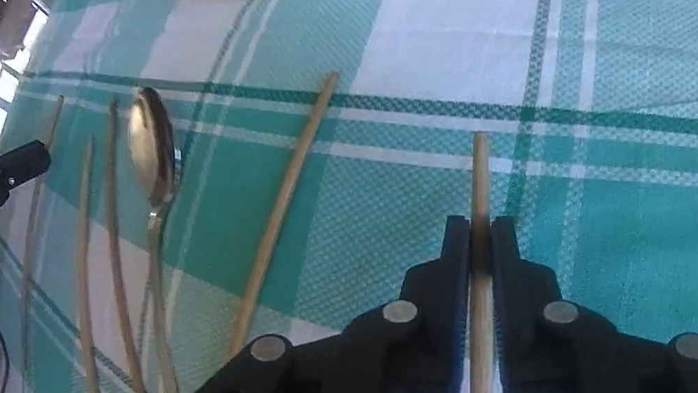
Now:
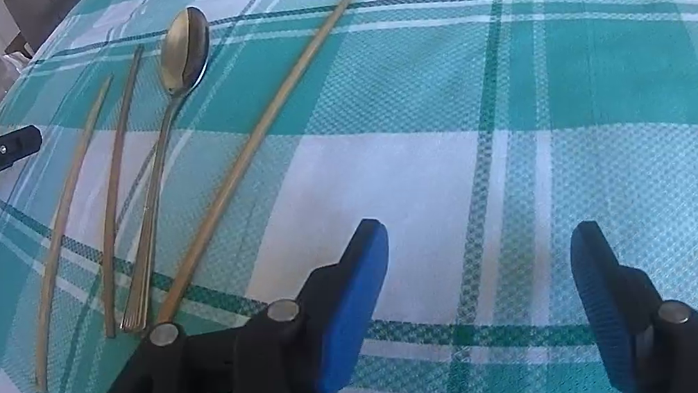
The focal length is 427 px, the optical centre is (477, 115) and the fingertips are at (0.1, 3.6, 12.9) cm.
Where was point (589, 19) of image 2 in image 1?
[644, 185]
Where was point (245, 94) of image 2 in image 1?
[227, 234]
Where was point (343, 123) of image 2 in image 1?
[334, 315]
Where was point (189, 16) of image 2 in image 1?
[148, 106]
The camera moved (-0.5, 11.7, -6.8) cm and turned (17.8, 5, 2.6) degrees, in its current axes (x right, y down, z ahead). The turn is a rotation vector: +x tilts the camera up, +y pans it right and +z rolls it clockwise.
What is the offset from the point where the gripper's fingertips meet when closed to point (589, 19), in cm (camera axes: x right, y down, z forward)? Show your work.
In image 1: (644, 185)
Lens distortion: small
Corrected for the turn = (644, 185) rotated by (-17.8, -5, -2.6) degrees = (623, 321)
Disparity in y = 321 - 19 = 302 px
Pixels from centre = 321 - 115 = 206 px
Depth = (focal length × move down - pixels from centre × move ahead) / disparity = (427 × 11.7 - 206 × (-6.8)) / 302 = (4995.9 - (-1400.8)) / 302 = 6396.7 / 302 = 21.2 cm
Right of the camera ≈ 5.8 cm
Down from the camera ≈ -4.9 cm
Offset = (right, down, depth) - fingertips = (5.8, -4.9, 21.2) - (0.1, 3.6, 12.9) = (5.7, -8.5, 8.3) cm
Between the fingers? no
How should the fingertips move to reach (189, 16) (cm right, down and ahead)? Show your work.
In image 1: (148, 106)
Lens distortion: too large to triangulate
Depth by eye ≈ 22.0 cm
Right of the camera ≈ -18.2 cm
Down from the camera ≈ -6.3 cm
Offset = (right, down, depth) - fingertips = (-18.2, -6.3, 22.0) - (0.1, 3.6, 12.9) = (-18.3, -9.9, 9.1) cm
Between the fingers? no
